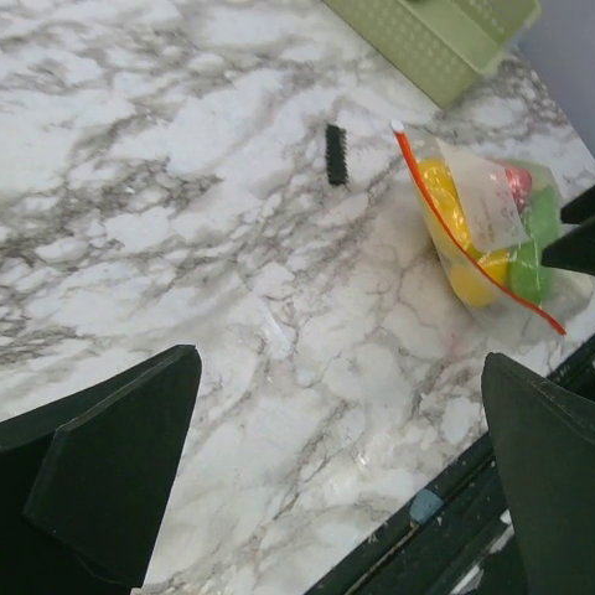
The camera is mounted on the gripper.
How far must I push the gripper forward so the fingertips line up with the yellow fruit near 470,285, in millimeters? Still 261 mm.
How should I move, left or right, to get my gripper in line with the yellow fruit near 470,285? Right, judging by the image.
